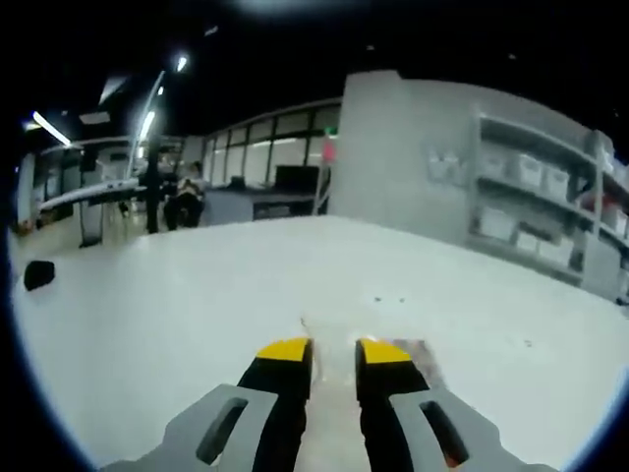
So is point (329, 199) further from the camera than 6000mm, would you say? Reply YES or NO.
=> NO.
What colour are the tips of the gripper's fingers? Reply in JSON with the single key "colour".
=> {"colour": "yellow"}
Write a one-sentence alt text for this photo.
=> A wide-angle view of a two-fingered gripper over a white surface, with shelves and a seated person in the room behind.
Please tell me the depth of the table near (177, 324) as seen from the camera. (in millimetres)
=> 157mm.
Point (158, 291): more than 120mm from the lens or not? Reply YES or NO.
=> YES.
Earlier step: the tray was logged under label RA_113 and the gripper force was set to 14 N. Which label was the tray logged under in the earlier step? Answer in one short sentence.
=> The tray was logged under label RA_113.
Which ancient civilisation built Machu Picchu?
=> The Inca
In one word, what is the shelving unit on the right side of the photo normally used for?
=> Storage
